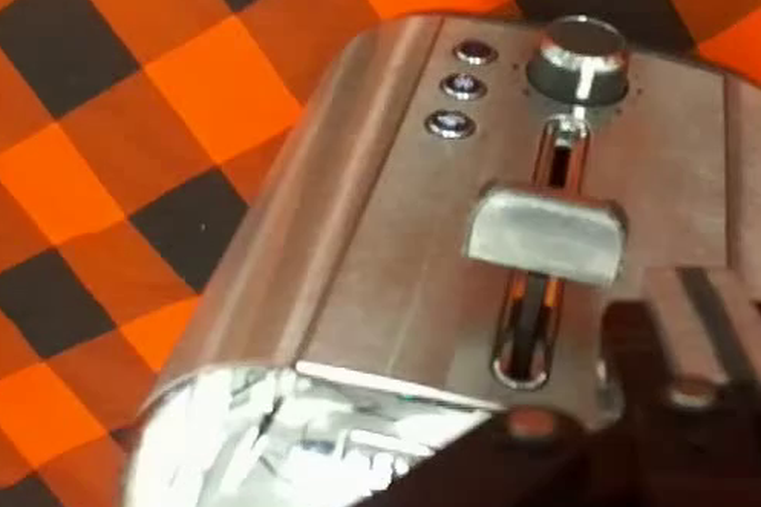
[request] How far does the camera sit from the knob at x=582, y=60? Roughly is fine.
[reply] about 28 centimeters
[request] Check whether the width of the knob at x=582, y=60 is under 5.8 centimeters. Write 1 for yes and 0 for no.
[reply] 1
